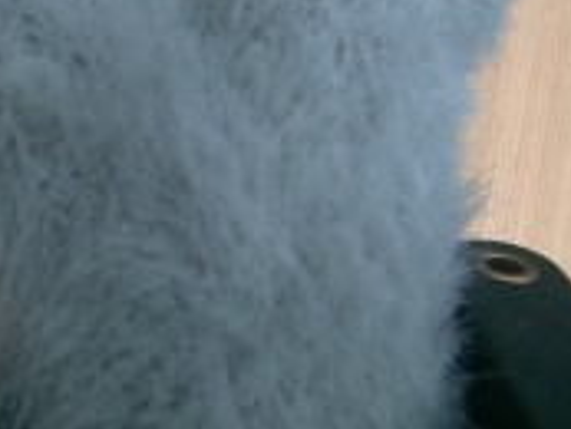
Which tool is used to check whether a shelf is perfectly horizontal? A spirit level
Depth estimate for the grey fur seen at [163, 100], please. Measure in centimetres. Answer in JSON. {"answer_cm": 6.3}
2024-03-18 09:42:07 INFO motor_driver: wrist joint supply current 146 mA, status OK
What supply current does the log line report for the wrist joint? The log line reports a supply current of 146 mA.
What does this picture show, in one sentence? It is a slightly blurry close-up of fuzzy blue-grey material in front of a light wood-grain surface, with a dark rounded object at the lower right.
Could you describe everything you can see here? A fluffy blue-grey material with fine, soft fibres fills most of the view. At the right, a pale wood-grain surface shows behind it, and below that is a dark, rounded piece with a metallic-looking ring around a hole.
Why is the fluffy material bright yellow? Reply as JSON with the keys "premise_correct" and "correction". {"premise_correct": false, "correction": "The fluffy material is blue-grey, not bright yellow."}
